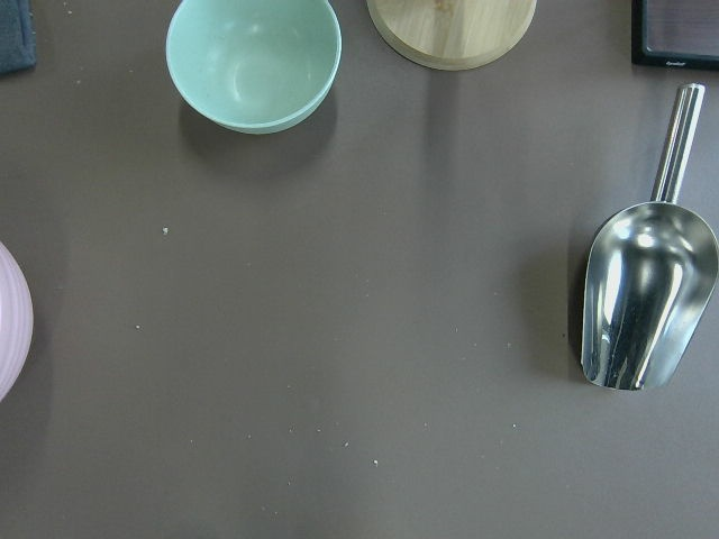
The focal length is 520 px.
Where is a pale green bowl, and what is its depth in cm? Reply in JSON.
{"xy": [253, 64], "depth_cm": 44.4}
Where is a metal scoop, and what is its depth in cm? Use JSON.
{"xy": [653, 255], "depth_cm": 40.3}
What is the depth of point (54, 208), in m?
0.440
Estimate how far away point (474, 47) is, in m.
0.447
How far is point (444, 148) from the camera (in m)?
0.446
